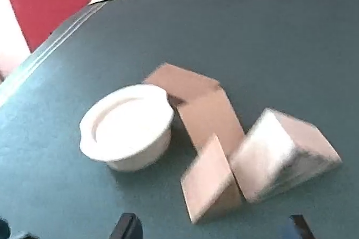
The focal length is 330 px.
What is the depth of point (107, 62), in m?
0.313
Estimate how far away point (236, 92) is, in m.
0.236
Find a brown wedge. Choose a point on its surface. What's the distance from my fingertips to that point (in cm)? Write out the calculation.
Where the fingertips would meet: at (215, 227), depth ≈ 12.9 cm
Brown wedge: at (212, 184), depth ≈ 16.2 cm
Ahead = object depth − fingertip depth = 16.2 − 12.9 = 3.3 cm
Right of the fingertips ≈ -0.1 cm
Down from the fingertips ≈ -1.3 cm
Total distance = √(ahead² + right² + down²) = √(3.3² + (-0.1)² + (-1.3)²) = 3.5 cm
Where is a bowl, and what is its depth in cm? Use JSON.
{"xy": [130, 127], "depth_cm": 20.1}
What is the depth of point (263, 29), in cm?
28.8
